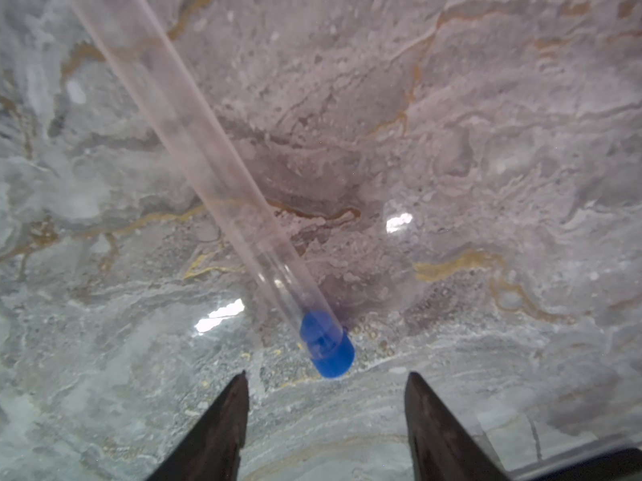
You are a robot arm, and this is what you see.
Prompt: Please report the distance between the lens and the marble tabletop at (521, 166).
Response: 8.4 cm.

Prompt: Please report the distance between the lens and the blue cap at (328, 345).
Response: 9.3 cm.

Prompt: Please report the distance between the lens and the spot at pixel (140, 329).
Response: 10.2 cm.

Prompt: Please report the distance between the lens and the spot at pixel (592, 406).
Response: 13.1 cm.

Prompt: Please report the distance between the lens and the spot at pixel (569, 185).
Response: 8.7 cm.

